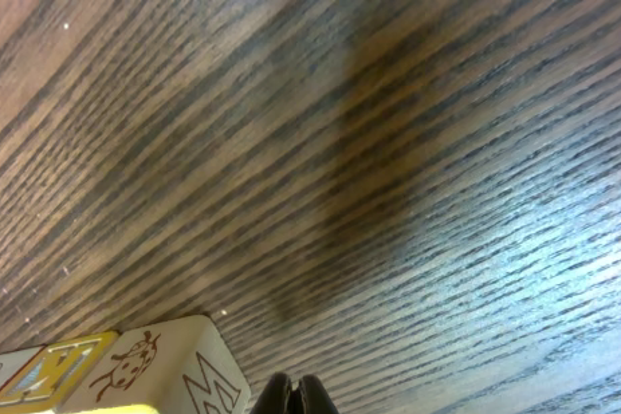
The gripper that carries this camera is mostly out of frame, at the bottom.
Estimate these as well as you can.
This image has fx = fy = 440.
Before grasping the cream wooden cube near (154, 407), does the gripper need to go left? Yes.
